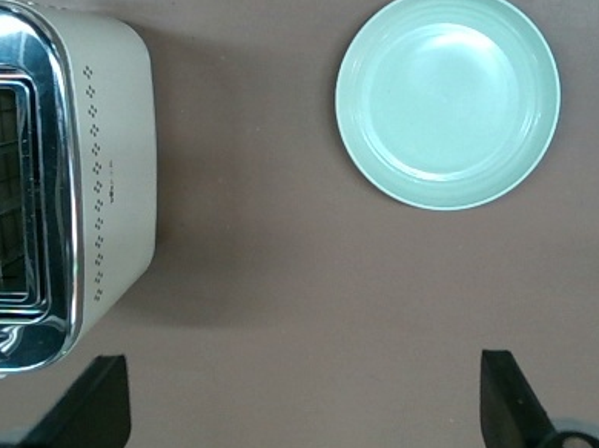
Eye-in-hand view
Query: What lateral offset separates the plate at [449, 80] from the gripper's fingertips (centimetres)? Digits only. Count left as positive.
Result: -10.4
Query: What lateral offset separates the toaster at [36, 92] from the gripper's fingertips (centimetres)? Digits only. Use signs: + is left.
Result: 18.3
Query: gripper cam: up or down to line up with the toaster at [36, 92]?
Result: up
